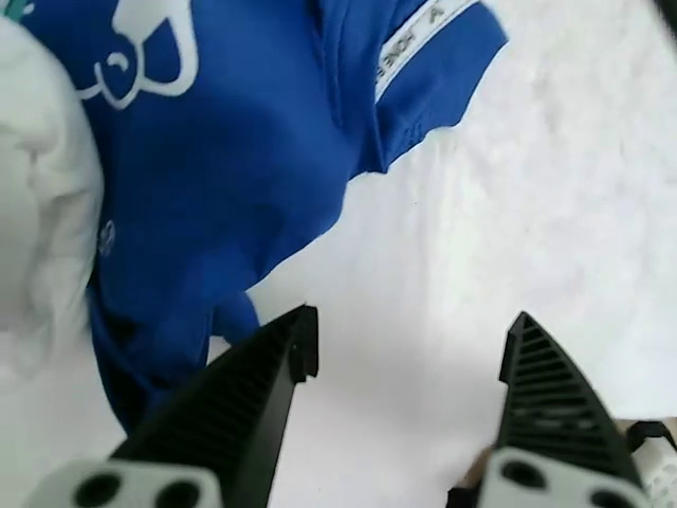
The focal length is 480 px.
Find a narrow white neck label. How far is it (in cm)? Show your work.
Location: (421, 20)
Endpoints: (401, 26), (422, 47)
Apparent size = √((422 - 401)² + (47 - 26)²) = 30 px
Real size ≈ 1.0 cm
Depth = focal length × real size / apparent size = 480 × 1.0 / 30 = 16.0 cm
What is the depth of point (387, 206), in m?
0.210
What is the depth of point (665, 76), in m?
0.186
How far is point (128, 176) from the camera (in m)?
0.147
